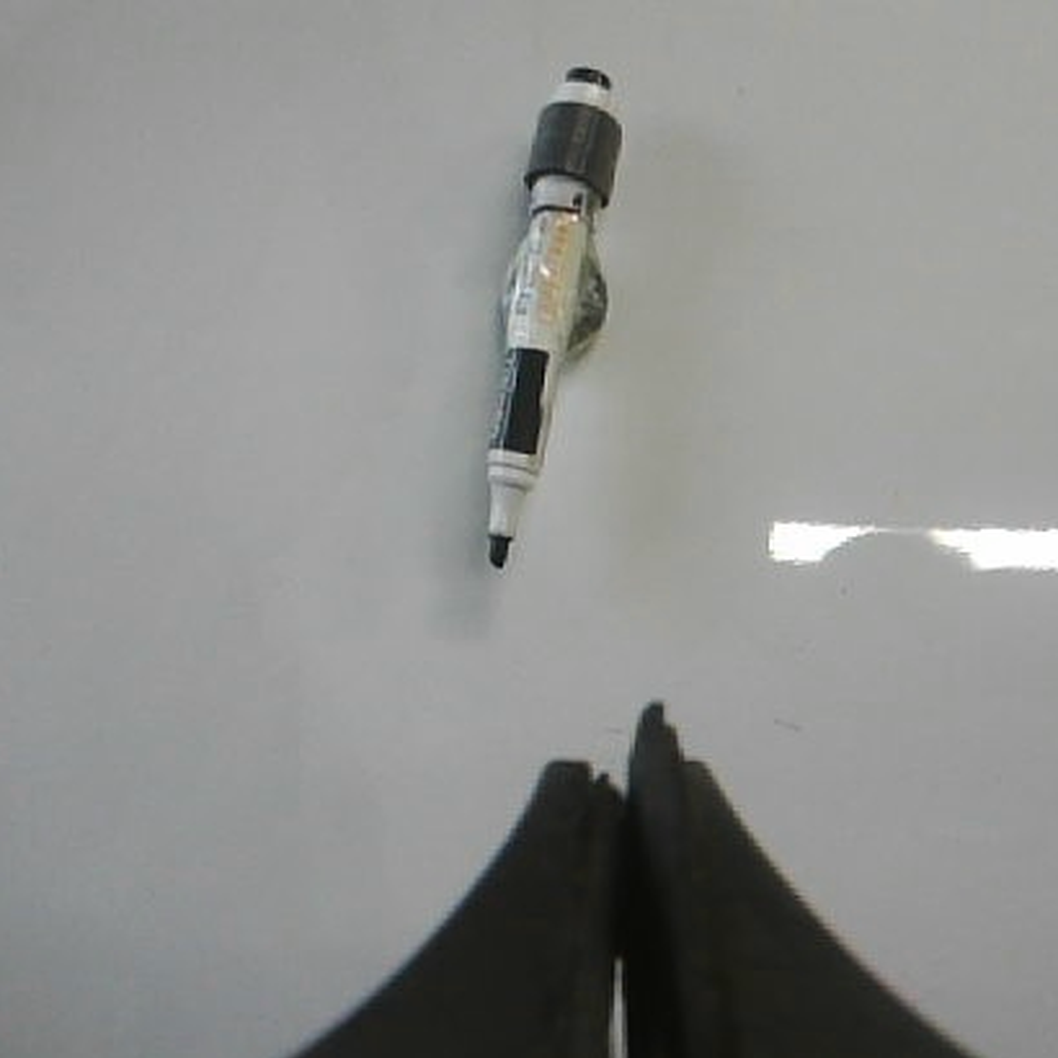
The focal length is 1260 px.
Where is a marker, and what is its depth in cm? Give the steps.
Position in the image: (558, 290)
Edges: (537, 477), (578, 68)
Size in the image = √((578 - 537)² + (477 - 68)²) = 411 px
Physical size ≈ 11.1 cm
Depth = focal length · physical size / size in the image = 1260 · 11.1 / 411 = 34.0 cm
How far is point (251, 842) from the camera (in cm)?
35.6
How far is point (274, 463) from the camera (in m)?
0.362
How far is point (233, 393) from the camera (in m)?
0.364
